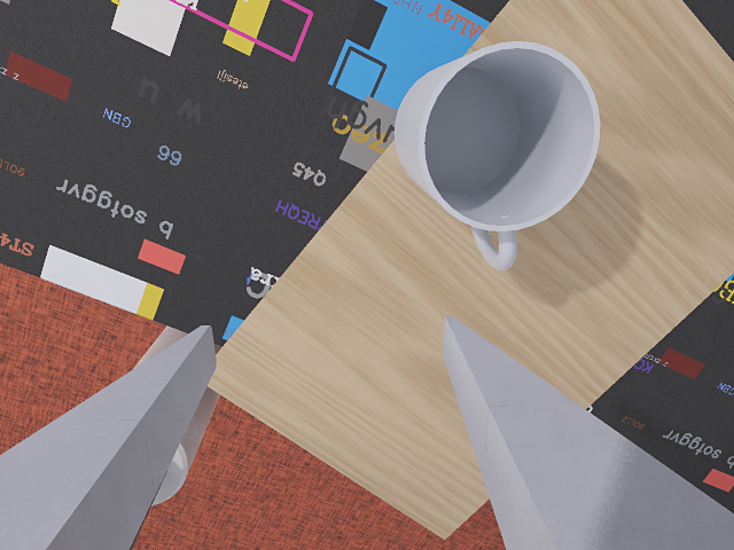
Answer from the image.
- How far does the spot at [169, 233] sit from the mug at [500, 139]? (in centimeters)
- 24.8 centimeters
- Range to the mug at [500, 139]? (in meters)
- 0.352 meters
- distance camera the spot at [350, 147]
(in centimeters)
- 35.3 centimeters
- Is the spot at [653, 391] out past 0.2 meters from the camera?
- Yes
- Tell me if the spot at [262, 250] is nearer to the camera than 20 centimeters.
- No
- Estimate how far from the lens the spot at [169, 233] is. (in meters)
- 0.365 meters
